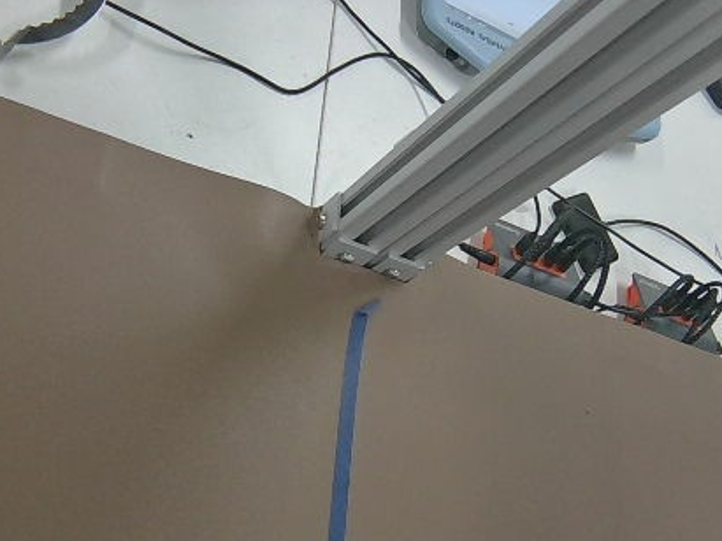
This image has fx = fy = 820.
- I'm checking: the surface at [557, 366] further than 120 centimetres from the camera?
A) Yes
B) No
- B)
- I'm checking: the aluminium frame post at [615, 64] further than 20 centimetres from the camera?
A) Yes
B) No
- A)
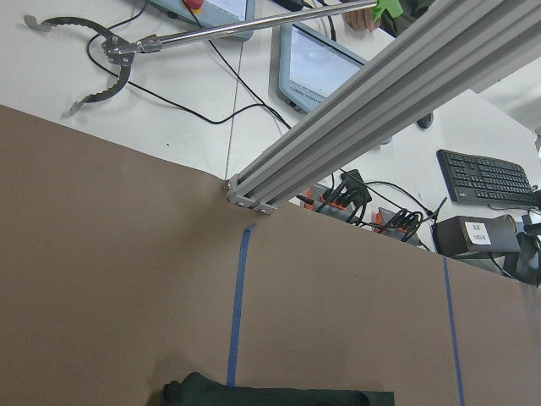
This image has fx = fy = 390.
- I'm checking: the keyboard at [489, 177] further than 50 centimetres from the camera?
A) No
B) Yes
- B)
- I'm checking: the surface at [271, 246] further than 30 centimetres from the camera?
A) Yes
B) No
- A)
